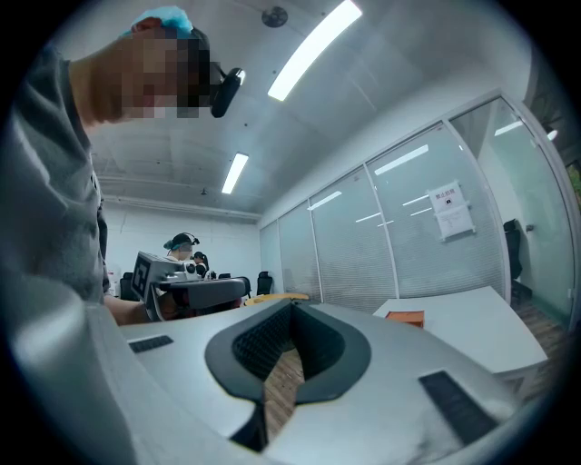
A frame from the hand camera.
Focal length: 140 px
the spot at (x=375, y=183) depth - 56.7 inches
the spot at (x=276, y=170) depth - 125.0 inches
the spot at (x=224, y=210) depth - 134.0 inches
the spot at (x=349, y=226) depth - 67.5 inches
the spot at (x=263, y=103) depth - 69.7 inches
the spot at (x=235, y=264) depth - 137.4 inches
